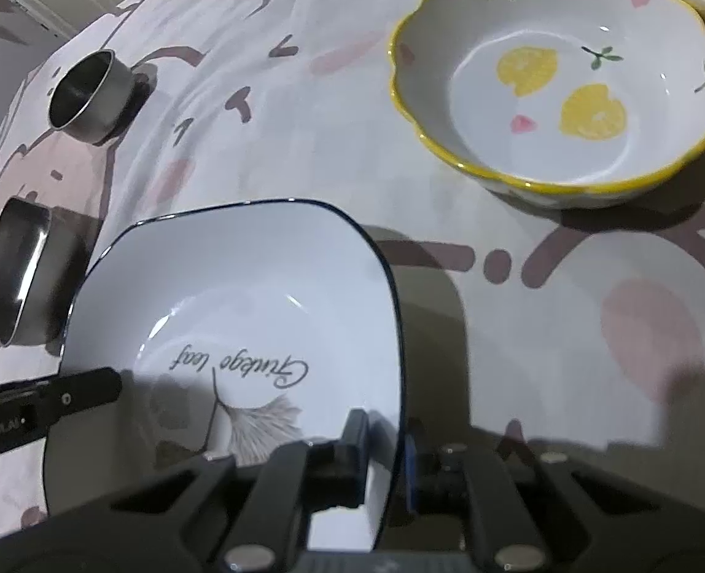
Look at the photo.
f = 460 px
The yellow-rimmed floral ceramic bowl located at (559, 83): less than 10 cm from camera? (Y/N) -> N.
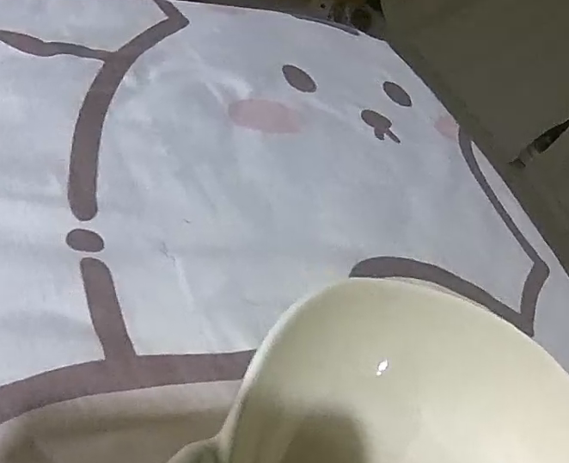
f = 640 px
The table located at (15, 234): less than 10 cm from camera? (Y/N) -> N.
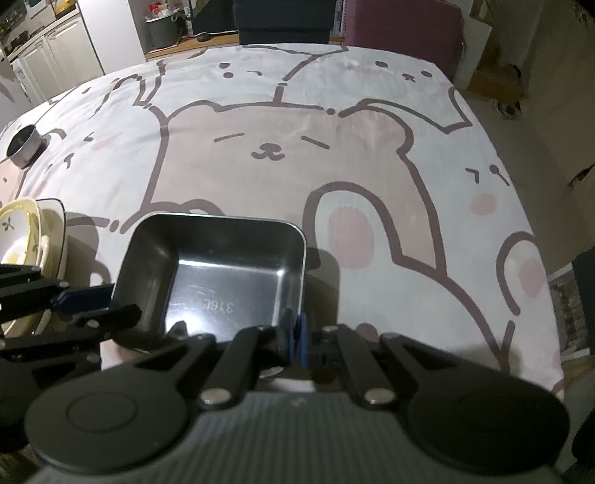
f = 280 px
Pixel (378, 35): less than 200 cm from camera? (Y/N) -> Y.
